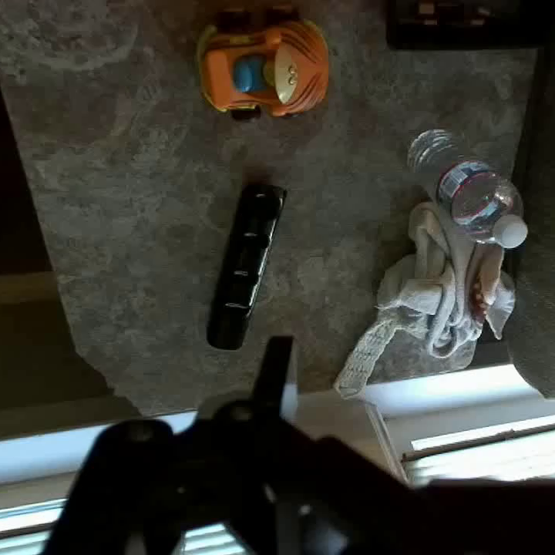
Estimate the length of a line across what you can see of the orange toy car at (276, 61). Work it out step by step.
Real size ~ 11.3 cm
Edge pixels: (199, 67), (327, 58)
Size in pixels = sqrt((327 - 199)**2 + (67 - 58)**2) = 128 px
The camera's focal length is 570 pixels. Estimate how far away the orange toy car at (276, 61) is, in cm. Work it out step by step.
Depth = focal length * real size / size in pixels = 570 * 11.3 / 128 = 50.3 cm
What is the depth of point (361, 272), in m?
0.712
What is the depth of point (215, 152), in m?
0.582
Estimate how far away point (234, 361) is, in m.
0.737
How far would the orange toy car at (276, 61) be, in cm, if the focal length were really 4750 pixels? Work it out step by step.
Depth = focal length * real size / size in pixels = 4750 * 11.3 / 128 = 419.3 cm
